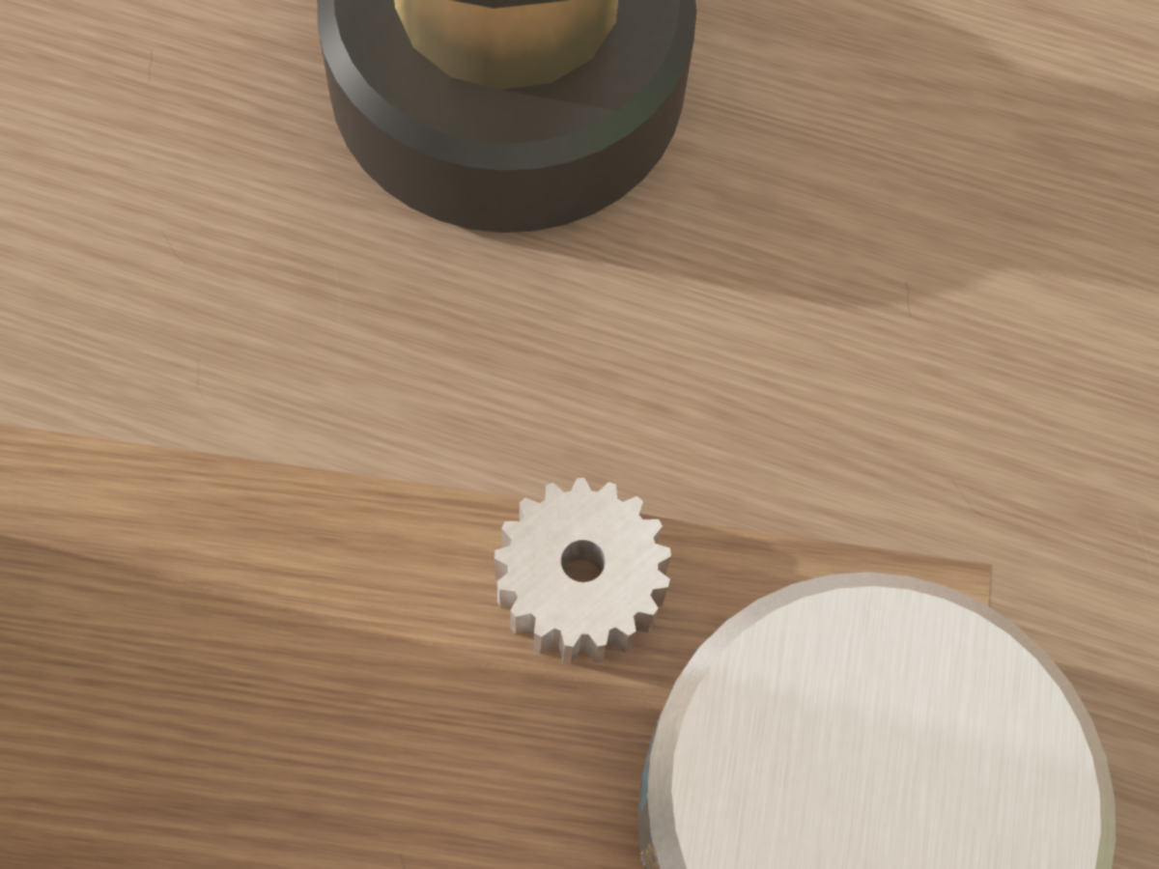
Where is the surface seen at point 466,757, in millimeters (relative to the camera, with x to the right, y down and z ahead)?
(-22, 64, 346)

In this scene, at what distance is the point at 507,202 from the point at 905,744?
5.58 inches

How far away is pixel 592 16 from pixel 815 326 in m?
0.085

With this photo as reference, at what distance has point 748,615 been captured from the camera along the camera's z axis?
0.325 metres

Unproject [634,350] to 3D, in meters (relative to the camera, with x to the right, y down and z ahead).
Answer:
(0.012, -0.018, 0.381)

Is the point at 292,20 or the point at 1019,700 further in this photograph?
the point at 292,20

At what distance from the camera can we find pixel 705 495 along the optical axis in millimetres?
369

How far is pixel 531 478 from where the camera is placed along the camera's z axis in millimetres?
369

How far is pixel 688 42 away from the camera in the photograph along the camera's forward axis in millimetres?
373

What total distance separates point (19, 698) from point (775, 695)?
0.150m

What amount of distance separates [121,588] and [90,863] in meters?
0.055

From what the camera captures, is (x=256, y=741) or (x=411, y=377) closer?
(x=256, y=741)

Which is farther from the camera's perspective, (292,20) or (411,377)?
(292,20)

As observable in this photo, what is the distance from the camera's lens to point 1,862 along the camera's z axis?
13.21 inches

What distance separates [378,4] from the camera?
0.370 m

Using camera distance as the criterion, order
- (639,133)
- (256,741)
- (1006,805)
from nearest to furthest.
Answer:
(1006,805) < (256,741) < (639,133)

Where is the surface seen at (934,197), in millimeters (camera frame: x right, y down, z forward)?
(81, -54, 398)

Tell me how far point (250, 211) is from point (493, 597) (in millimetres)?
105

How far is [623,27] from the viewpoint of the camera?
0.370m

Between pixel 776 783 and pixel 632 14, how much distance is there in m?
0.165

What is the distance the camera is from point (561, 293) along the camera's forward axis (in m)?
0.385

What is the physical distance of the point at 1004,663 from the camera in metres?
0.321

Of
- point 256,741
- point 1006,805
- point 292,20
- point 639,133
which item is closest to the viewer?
point 1006,805
